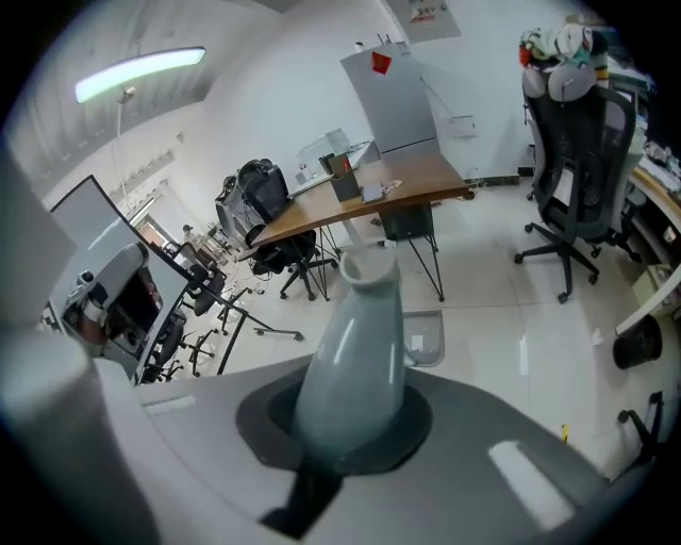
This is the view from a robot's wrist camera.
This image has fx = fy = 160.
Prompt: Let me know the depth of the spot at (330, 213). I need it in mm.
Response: 596 mm

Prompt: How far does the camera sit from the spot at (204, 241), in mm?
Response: 3696 mm

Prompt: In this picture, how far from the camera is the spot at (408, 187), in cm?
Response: 47.0 cm

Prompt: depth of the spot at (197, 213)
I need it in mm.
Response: 3143 mm

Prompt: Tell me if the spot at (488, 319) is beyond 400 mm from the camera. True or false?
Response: true

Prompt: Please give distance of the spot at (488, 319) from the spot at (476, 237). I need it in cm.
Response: 71.0 cm

